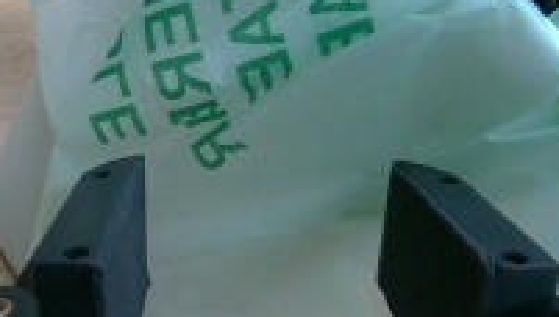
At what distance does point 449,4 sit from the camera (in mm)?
104

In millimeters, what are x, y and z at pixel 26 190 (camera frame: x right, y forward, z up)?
(-75, 172, -9)

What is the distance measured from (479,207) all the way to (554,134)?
0.03m

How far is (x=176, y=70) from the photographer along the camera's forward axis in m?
0.14

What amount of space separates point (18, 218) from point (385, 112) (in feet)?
0.39

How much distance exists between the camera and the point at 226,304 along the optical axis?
14.6cm

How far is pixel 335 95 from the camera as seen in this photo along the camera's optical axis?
0.12m

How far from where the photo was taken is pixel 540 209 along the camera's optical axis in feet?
0.40

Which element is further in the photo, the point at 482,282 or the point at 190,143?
the point at 190,143

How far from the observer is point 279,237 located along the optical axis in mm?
135

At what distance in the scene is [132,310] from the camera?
0.09 m

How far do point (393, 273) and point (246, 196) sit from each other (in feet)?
0.13

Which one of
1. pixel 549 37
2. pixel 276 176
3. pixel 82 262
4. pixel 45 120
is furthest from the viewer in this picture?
pixel 45 120

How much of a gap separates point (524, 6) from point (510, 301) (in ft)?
0.16

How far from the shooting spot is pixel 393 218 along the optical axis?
4.09 inches

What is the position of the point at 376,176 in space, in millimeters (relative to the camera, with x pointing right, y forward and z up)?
(19, 125, -4)

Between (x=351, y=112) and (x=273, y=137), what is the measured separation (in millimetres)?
18

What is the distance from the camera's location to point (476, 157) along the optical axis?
0.386ft

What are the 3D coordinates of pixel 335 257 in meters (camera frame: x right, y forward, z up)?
(0.012, 0.136, -0.022)

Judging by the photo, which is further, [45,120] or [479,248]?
[45,120]

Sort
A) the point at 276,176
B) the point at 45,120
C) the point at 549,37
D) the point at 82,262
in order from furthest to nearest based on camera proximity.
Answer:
1. the point at 45,120
2. the point at 276,176
3. the point at 549,37
4. the point at 82,262

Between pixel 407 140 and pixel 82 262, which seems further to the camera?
pixel 407 140
